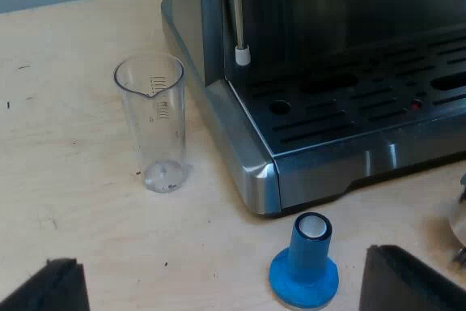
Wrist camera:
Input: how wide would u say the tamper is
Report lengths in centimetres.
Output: That'd be about 4.5 cm.
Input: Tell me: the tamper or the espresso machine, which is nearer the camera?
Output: The tamper sits closer.
